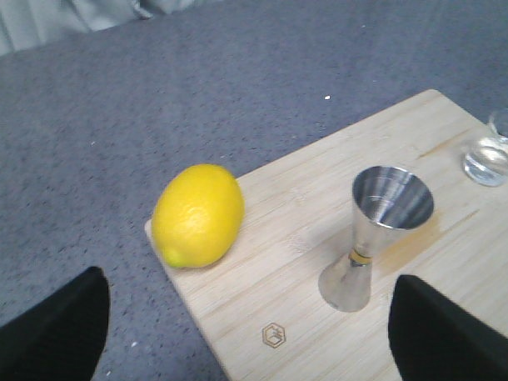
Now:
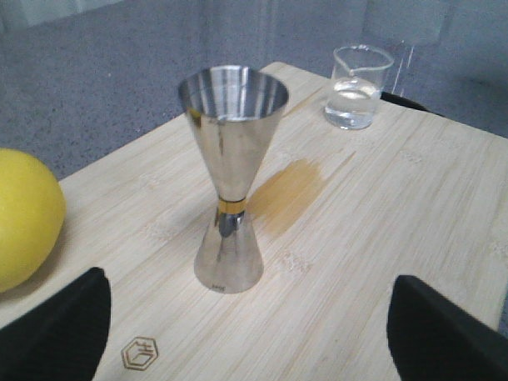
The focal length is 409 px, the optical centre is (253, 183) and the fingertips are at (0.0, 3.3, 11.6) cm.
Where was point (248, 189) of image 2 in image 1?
[378, 251]
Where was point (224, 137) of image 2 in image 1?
[376, 231]
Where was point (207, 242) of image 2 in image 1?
[334, 269]
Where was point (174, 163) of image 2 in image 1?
[319, 183]
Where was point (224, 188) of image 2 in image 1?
[360, 247]
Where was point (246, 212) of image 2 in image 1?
[370, 262]
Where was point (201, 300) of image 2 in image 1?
[320, 309]
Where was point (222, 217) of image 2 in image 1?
[351, 261]
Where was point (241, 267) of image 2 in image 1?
[354, 296]
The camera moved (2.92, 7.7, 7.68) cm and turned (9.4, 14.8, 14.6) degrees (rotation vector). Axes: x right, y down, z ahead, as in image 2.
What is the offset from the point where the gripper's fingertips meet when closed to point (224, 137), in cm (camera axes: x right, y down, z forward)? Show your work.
In image 1: (376, 231)
Lens distortion: small
Without the rotation = (376, 231) rotated by (-9.4, -14.8, -14.6) degrees = (286, 278)
Disparity in y = 278 − 137 = 141 px
Pixels from centre = 278 − 183 = 95 px
Depth = (focal length × move down − pixels from centre × move ahead) / disparity = (409 × 7.7 − 95 × 7.68) / 141 = (3149.3 − 729.6) / 141 = 2419.7 / 141 = 17.2 cm
Right of the camera = (x − centre x) × depth / focal length = (224 − 253) × 17.2 / 409 = -1.2 cm
Down from the camera = (y − centre y) × depth / focal length = (137 − 183) × 17.2 / 409 = -1.9 cm
From the fingertips = (right, down, depth) − fingertips = (-1.2, -1.9, 17.2) − (0.0, 3.3, 11.6) = (-1.2, -5.2, 5.6) cm
Would the fingertips close on that exact spot? no
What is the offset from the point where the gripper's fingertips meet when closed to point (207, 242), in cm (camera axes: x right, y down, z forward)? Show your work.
In image 1: (334, 269)
Lens distortion: small
Without the rotation = (334, 269) rotated by (-9.4, -14.8, -14.6) degrees = (258, 328)
Disparity in y = 328 − 242 = 86 px
Pixels from centre = 328 − 183 = 145 px
Depth = (focal length × move down − pixels from centre × move ahead) / disparity = (409 × 7.7 − 145 × 7.68) / 86 = (3149.3 − 1113.6) / 86 = 2035.7 / 86 = 23.7 cm
Right of the camera = (x − centre x) × depth / focal length = (207 − 253) × 23.7 / 409 = -2.7 cm
Down from the camera = (y − centre y) × depth / focal length = (242 − 183) × 23.7 / 409 = 3.4 cm
From the fingertips = (right, down, depth) − fingertips = (-2.7, 3.4, 23.7) − (0.0, 3.3, 11.6) = (-2.7, 0.1, 12.1) cm
Would the fingertips close on that exact spot? no
